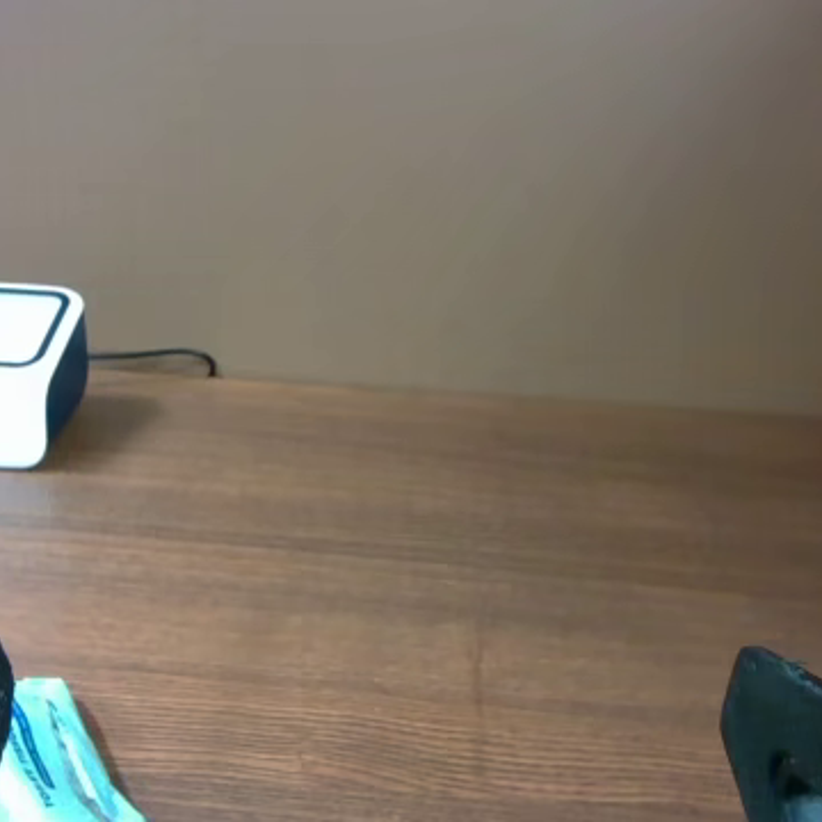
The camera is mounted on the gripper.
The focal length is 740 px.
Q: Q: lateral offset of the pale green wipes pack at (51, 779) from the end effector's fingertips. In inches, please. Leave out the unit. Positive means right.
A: -4.2
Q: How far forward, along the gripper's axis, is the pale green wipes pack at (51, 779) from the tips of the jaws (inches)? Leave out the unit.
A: 4.0
